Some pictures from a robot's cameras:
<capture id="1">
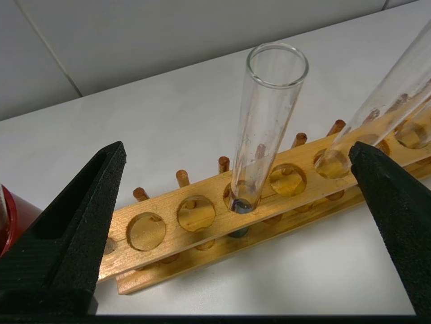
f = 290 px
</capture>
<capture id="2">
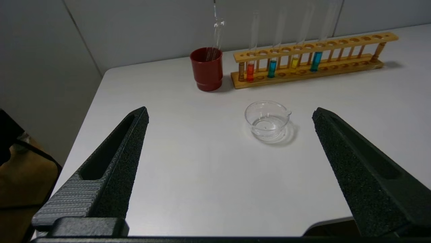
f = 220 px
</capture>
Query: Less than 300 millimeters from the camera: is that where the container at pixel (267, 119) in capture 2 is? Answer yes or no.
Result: No
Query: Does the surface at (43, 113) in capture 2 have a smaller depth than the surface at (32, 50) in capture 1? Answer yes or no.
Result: No
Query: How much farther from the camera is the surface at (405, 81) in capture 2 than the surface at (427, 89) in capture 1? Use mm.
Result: 408
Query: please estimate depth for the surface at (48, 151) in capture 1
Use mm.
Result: 294
